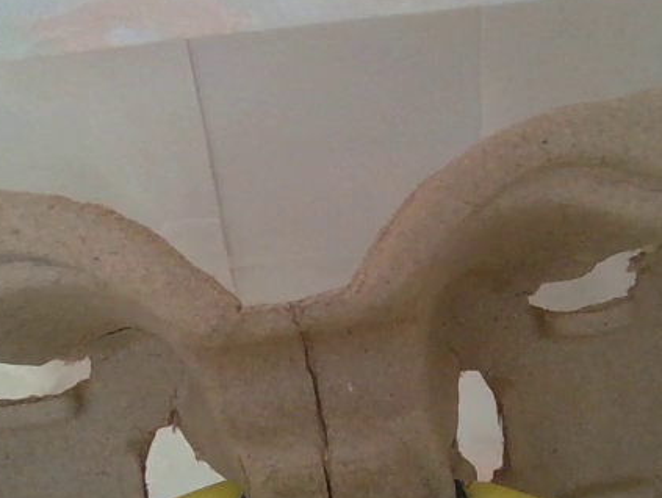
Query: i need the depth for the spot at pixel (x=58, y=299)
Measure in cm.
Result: 8.2
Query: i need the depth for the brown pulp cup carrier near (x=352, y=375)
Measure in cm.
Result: 7.6
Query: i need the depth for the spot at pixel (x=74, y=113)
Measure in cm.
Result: 16.4
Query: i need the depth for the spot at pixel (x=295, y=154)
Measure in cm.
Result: 16.5
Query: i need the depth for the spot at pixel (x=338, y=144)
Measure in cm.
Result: 16.3
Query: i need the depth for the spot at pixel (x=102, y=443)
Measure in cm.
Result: 11.0
